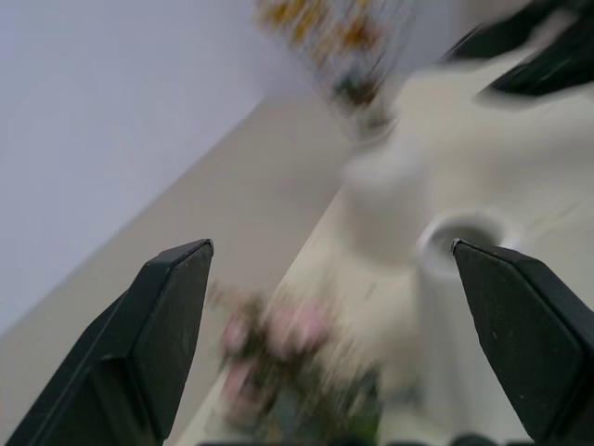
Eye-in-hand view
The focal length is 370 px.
the point at [295, 400] camera range ... 248 millimetres
lens-to-point at [266, 364] distance ... 258 millimetres
real distance the point at [320, 31] to the point at [314, 220] ... 245 millimetres
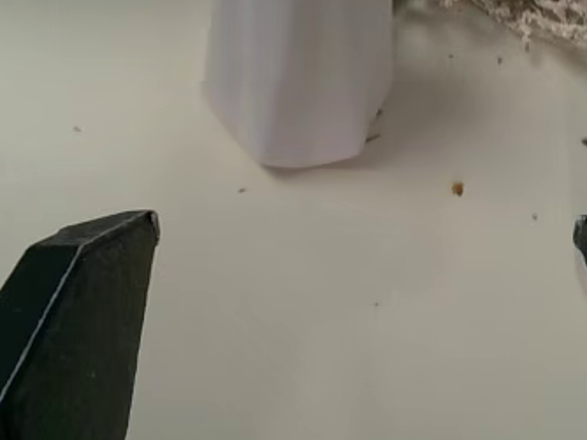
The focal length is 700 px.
the point at [222, 169] camera range ... 297 millimetres
lens-to-point at [76, 178] distance ... 290 millimetres
real distance the point at [429, 25] to the point at [7, 301] ... 312 millimetres
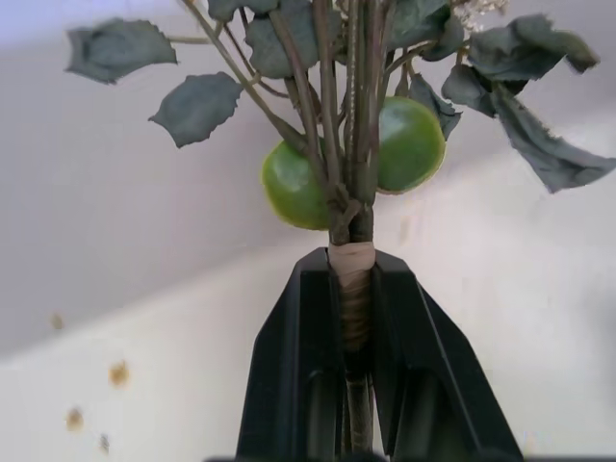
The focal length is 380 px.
the point at [312, 213] camera range ... 94 millimetres
lens-to-point at [122, 310] distance ... 237 millimetres
real distance the point at [192, 137] to the point at [396, 174] ... 55 millimetres
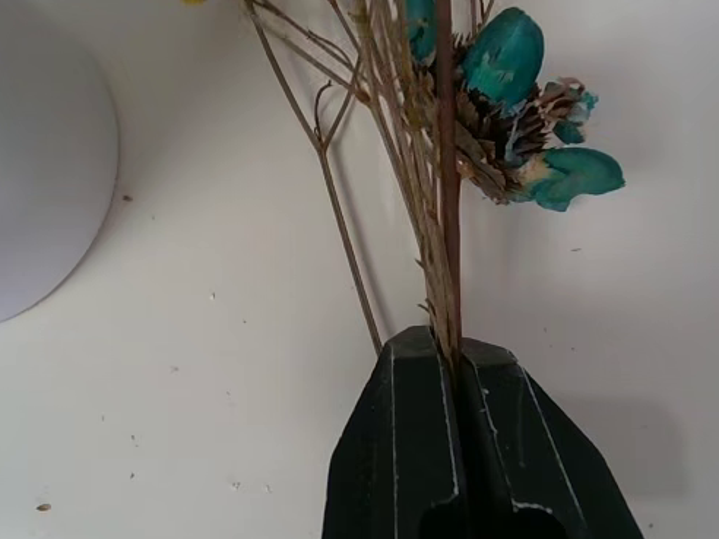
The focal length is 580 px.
the point at [59, 295] camera range ... 152 millimetres
lens-to-point at [395, 466] distance ... 63 millimetres
real distance the point at [513, 437] to the point at [395, 466] ... 15 millimetres
